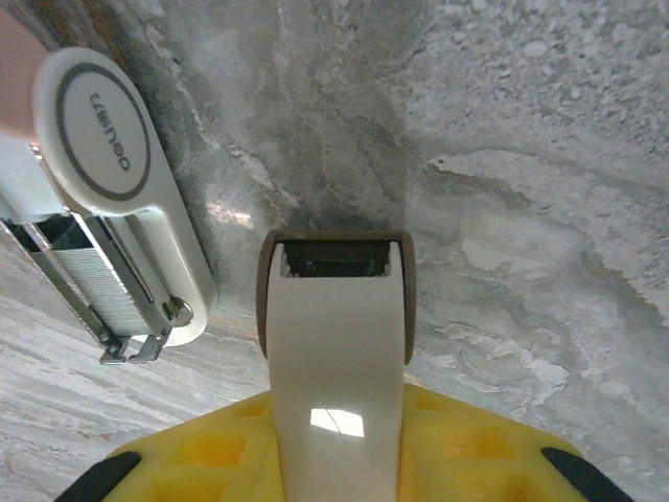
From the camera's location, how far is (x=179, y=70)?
72mm

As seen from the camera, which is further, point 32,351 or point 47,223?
point 32,351

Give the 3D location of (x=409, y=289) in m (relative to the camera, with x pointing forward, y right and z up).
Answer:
(0.074, 0.013, -0.007)

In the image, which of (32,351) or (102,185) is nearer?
(102,185)

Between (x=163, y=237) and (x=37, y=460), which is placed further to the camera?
(x=37, y=460)

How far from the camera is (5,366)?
12.4 cm

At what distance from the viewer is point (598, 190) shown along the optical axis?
3.07 inches

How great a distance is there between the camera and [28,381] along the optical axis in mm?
128

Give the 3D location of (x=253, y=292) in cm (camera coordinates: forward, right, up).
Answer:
(9.9, -2.0, -1.0)

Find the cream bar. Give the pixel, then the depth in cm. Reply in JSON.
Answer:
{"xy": [335, 314], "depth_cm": 6.5}

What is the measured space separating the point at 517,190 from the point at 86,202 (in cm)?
7.5

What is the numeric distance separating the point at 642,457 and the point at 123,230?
158mm

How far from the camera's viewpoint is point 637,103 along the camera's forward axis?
0.069 metres

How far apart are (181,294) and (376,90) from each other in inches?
2.32

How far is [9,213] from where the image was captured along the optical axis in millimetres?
68

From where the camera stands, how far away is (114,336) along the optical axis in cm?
8.9

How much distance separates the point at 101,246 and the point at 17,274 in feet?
0.163

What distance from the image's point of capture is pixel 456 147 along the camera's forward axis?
7.6 cm
